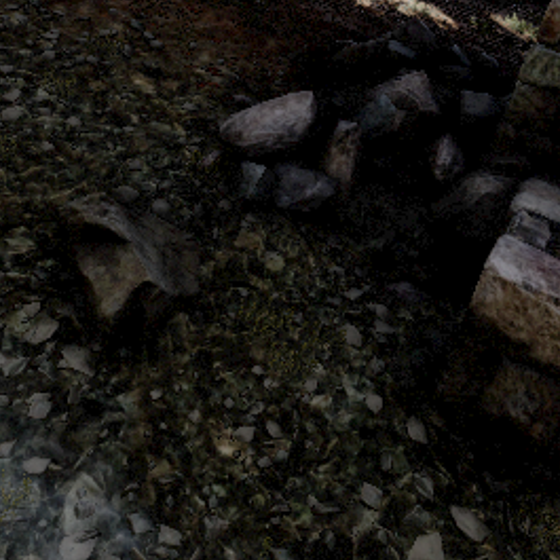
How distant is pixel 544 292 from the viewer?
13.7ft

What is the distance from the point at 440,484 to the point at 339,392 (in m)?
0.87

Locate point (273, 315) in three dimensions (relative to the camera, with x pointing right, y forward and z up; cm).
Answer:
(-4, 506, -23)

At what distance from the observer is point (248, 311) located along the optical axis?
5143mm

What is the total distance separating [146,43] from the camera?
718cm

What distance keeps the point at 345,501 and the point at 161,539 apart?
1.12 metres

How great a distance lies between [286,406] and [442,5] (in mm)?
9577

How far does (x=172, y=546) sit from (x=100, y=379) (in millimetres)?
1144

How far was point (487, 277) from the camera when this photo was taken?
14.0 ft

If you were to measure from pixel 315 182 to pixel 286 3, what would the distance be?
389 centimetres

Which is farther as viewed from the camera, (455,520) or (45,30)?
(45,30)

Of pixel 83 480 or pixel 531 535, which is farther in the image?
pixel 531 535

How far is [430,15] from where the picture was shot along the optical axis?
34.2 ft

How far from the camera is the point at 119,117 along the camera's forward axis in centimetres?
629

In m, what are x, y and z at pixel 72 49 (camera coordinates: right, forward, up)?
(-2.13, 6.76, 2.40)

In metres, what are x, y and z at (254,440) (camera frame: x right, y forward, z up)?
(-0.15, 4.49, -0.97)

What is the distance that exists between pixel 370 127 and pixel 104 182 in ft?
8.28

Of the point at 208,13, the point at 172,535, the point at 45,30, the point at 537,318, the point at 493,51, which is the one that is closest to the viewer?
the point at 172,535

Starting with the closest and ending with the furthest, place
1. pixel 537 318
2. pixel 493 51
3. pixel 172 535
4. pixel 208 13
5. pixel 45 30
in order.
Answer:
pixel 172 535 < pixel 537 318 < pixel 45 30 < pixel 208 13 < pixel 493 51

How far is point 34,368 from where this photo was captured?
4467 millimetres

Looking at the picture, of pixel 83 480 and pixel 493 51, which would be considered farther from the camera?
pixel 493 51

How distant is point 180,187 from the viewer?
5853 millimetres

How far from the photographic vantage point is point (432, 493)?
14.7 ft
